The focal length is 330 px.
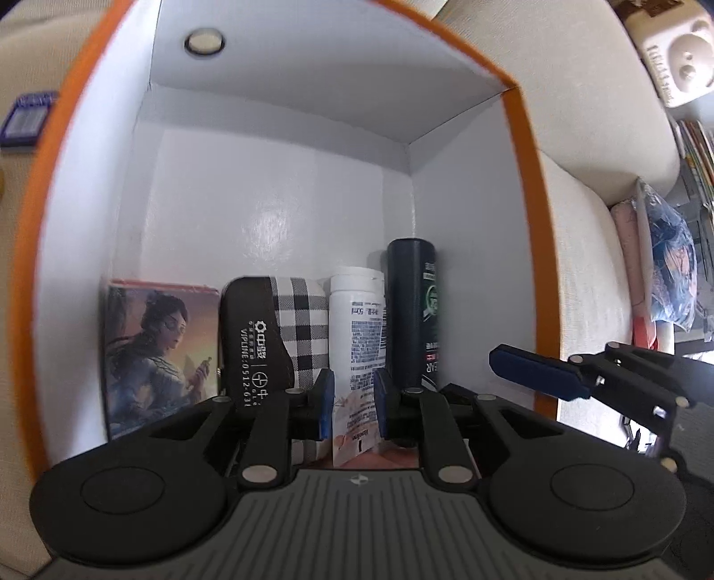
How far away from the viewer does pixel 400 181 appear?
271mm

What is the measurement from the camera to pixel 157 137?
0.558 feet

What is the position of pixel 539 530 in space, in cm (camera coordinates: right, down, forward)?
(3.0, 3.9, 4.1)

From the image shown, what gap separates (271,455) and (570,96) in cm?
64.5

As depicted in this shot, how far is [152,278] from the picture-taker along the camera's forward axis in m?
0.16

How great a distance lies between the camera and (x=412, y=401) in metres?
0.11

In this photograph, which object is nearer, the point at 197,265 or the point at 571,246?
the point at 197,265

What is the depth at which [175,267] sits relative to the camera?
0.17 metres

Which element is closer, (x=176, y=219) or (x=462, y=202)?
(x=176, y=219)

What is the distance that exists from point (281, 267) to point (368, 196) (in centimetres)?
9.1

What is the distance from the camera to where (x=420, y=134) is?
0.28 metres

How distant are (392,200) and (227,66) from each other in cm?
16.6

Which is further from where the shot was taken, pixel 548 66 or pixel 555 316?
pixel 548 66

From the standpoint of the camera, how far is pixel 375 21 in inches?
6.21

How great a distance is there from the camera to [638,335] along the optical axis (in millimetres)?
570

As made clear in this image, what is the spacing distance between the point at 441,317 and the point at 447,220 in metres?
0.08

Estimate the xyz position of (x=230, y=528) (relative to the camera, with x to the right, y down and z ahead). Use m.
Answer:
(-0.023, 0.039, 0.044)
